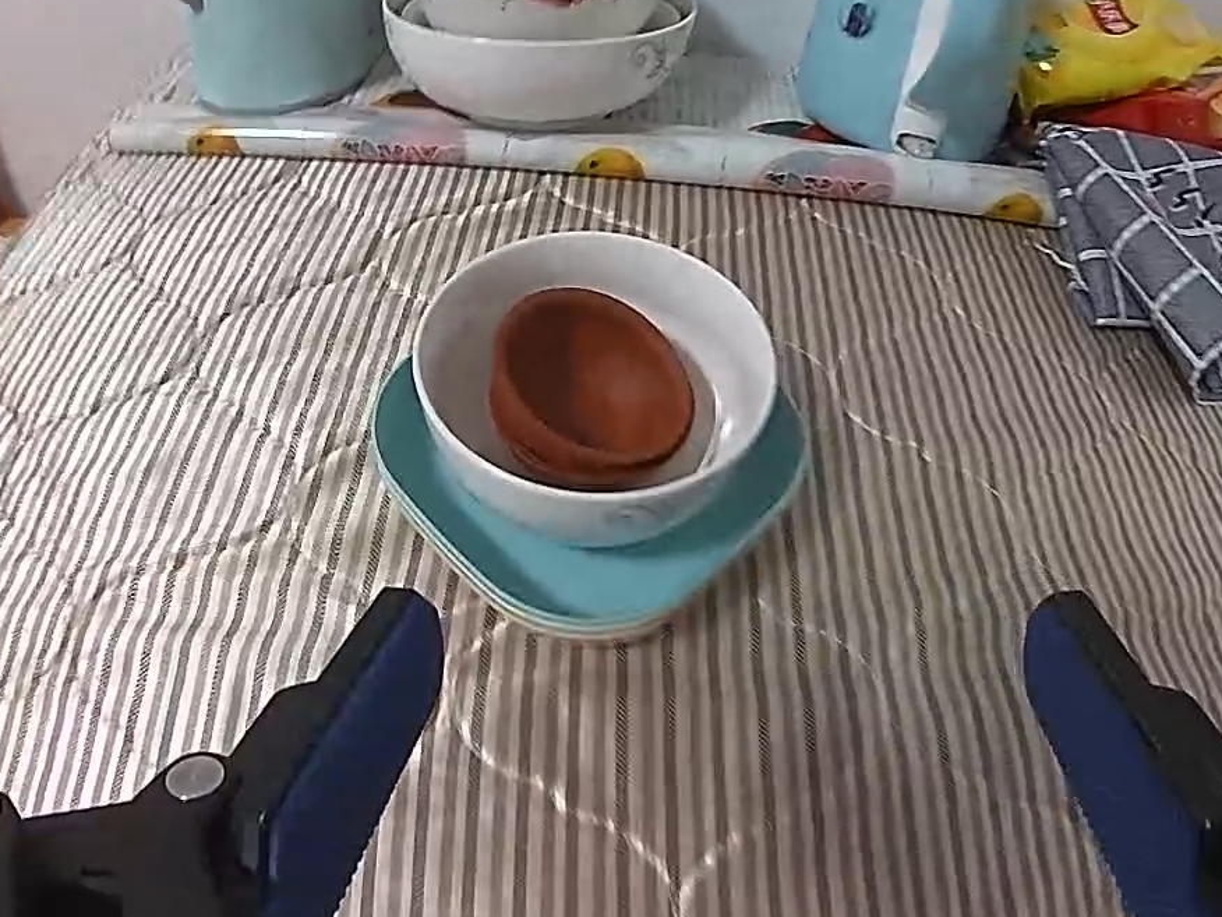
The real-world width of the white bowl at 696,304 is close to 0.120 meters.
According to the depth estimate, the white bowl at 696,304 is 0.318 meters from the camera.
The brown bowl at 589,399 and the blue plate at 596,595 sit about 0.070 meters from each other.
